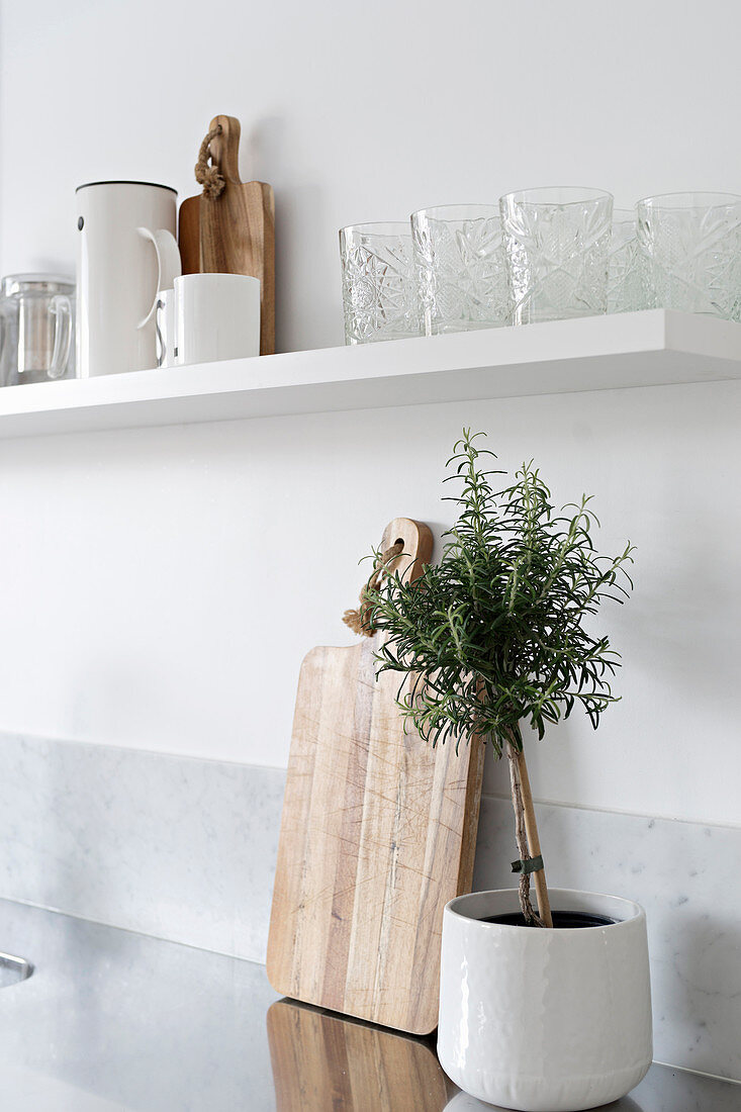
(1) Pick the farther one: the white thermos jug seen at (122, 273) or the bamboo stake seen at (534, 843). Format: JSON
Solution: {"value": "white thermos jug"}
(2) Could you estimate how far the clear glass seen at (556, 252) is from the camera? Give it in feet. Format: JSON
Solution: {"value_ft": 4.1}
(3) The rope loop on cutting board seen at (376, 576) is how far from the camera? Give it in feet. Format: JSON
Solution: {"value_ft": 4.7}
(4) Distance to the spot at (116, 232) exceeds distance to the rosemary plant seen at (501, 626) by how much? Give it in feet. Format: JSON
Solution: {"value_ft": 0.9}
(5) Is the spot at (272, 605) nearer to the camera than the spot at (661, 596), or the other way round? Format: JSON
Solution: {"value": "spot at (661, 596)"}
(6) What's the range from the camera to the wooden cutting board seen at (369, 838)? Give it in feet. Format: JSON
Solution: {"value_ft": 4.7}
(7) Distance from the rope loop on cutting board seen at (376, 576) to the white thermos jug seen at (122, 273)? Give it in feet. Format: JSON
Solution: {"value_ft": 1.2}
